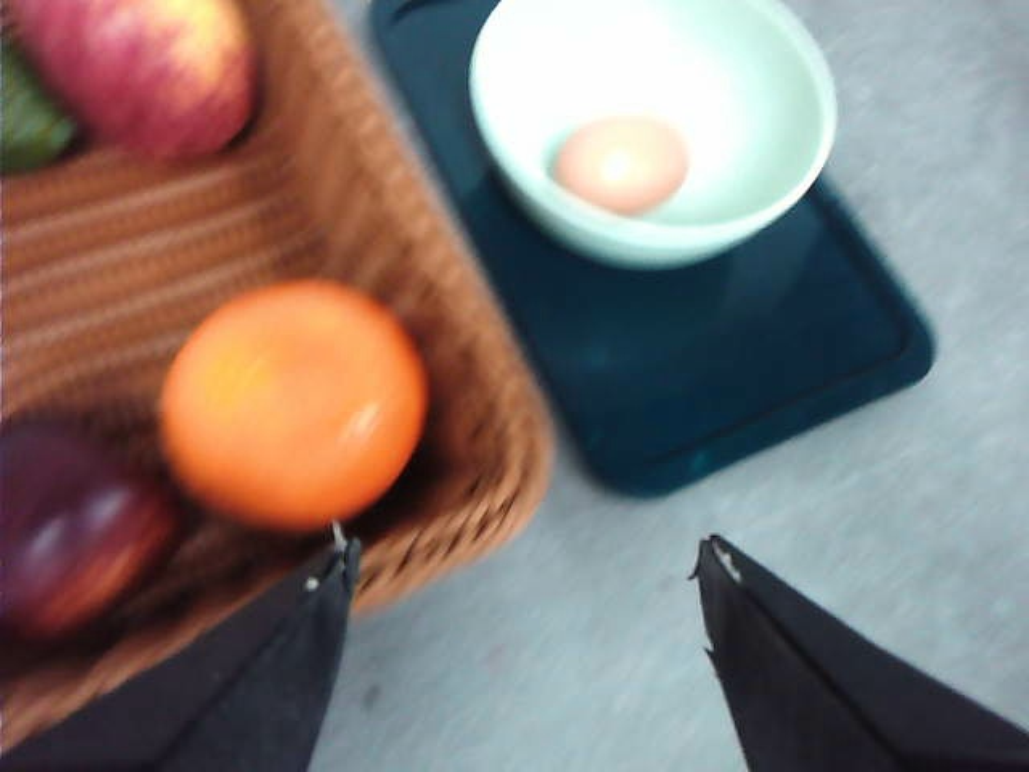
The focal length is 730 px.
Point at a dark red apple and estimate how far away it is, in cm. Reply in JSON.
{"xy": [87, 526], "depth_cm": 19.7}
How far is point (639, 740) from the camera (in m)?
0.252
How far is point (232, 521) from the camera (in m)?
0.252
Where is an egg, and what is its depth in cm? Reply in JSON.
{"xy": [623, 164], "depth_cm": 32.7}
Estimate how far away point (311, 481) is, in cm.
20.8
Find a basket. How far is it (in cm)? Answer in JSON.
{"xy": [122, 248], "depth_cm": 28.4}
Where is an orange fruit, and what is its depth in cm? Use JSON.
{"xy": [295, 394], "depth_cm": 21.0}
